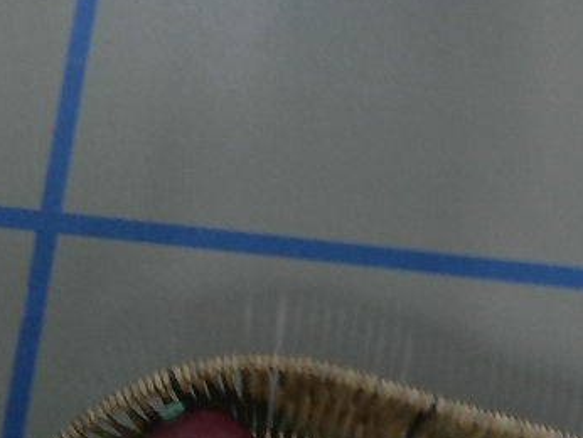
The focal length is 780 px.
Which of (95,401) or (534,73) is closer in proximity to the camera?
(95,401)

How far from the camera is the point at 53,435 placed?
341 mm

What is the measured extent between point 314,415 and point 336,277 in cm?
6.2

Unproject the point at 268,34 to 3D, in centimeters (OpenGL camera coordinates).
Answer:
(-1.1, 8.7, -36.2)

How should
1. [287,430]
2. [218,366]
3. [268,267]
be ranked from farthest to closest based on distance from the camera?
[268,267] → [287,430] → [218,366]

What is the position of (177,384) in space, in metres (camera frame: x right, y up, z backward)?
(-0.045, -0.066, -0.309)

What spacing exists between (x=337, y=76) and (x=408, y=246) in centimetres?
8.5

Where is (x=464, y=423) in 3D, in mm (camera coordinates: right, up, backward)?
(67, -79, -315)

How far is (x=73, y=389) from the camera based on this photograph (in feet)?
1.125

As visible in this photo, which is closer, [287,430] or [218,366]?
[218,366]

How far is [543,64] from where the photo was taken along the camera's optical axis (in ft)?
1.208

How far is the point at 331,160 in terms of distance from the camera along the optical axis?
0.358 meters

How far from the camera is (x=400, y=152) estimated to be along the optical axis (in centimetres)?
36.1

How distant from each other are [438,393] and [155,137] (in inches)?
6.71

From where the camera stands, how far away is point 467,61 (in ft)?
1.201

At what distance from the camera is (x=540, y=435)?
0.309 m

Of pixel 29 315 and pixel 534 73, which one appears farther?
pixel 534 73

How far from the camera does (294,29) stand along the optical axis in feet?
1.189

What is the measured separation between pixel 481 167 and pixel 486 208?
0.019 m

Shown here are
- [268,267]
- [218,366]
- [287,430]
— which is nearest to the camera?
[218,366]

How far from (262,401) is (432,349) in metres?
0.082

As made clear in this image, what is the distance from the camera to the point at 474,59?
366 millimetres

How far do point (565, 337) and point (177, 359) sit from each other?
0.563 feet
